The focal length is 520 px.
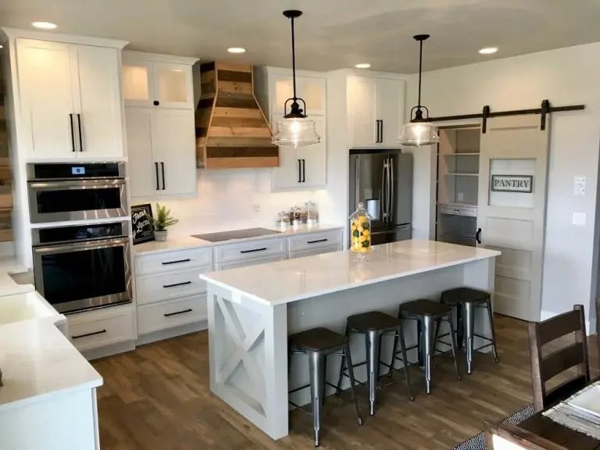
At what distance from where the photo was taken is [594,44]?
4.50m

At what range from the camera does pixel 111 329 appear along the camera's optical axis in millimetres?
4379

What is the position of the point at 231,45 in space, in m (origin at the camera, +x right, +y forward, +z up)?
(-0.58, 4.39, 1.52)

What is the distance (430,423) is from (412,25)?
275cm

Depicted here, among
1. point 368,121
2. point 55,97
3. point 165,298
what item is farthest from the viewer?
point 368,121

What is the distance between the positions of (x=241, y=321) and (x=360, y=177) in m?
2.86

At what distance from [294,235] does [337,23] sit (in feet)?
7.96

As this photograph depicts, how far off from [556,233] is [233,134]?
3.25 m

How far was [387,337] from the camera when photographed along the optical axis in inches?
158

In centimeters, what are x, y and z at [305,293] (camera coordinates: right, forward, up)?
(3, 307, -40)

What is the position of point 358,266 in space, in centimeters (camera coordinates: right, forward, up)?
(42, 373, -30)

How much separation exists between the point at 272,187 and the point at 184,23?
232cm

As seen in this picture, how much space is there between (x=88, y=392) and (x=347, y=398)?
7.06ft

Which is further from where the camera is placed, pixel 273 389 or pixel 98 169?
pixel 98 169

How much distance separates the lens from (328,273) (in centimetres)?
353

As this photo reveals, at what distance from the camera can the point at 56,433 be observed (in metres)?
1.91

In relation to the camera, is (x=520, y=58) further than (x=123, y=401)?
Yes

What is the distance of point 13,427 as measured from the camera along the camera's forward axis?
1817 mm

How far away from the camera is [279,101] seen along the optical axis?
18.2ft

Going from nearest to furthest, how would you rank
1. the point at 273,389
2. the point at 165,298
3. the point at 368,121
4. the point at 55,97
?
the point at 273,389, the point at 55,97, the point at 165,298, the point at 368,121

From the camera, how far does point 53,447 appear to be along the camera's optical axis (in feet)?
6.28

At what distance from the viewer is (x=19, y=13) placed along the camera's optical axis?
334 centimetres

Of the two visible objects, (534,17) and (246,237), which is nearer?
(534,17)
